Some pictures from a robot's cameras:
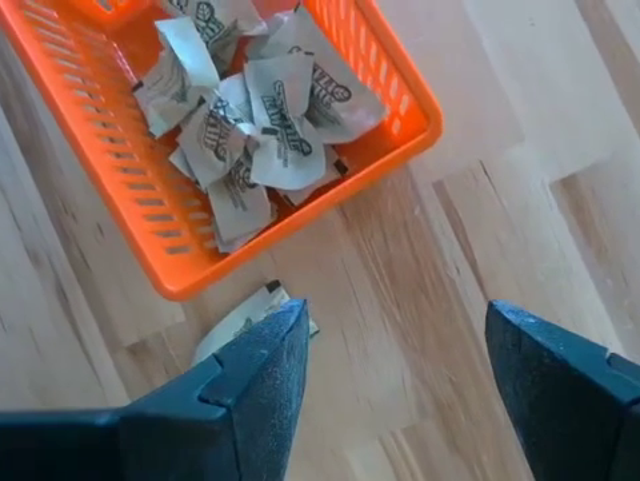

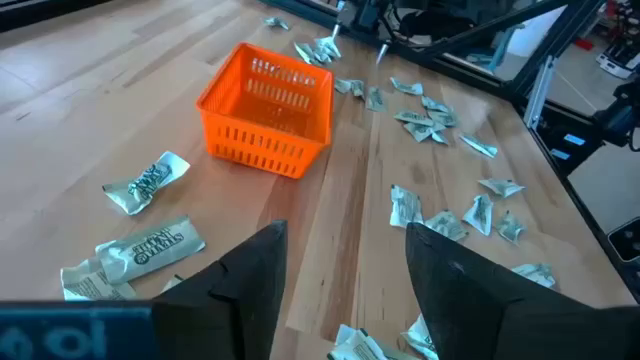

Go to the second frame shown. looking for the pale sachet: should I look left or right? Left.
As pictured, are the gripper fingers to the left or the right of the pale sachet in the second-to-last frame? Right.
